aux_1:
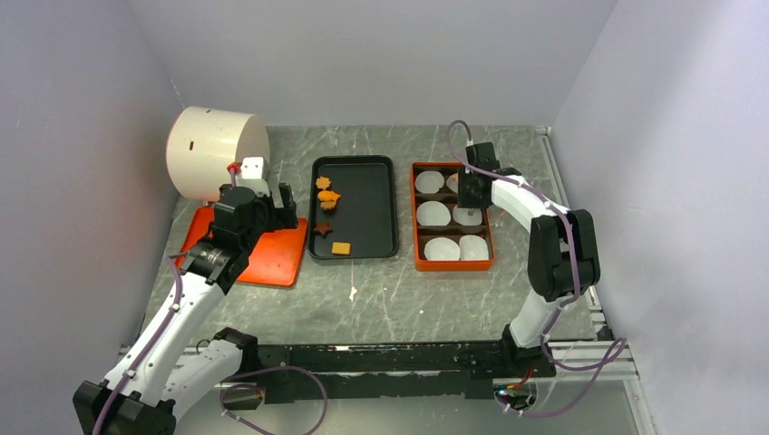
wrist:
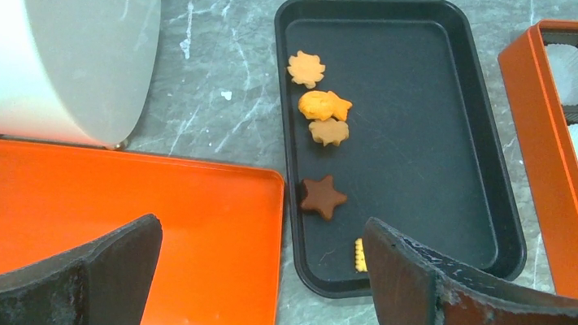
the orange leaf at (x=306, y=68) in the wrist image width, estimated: 4.1 centimetres
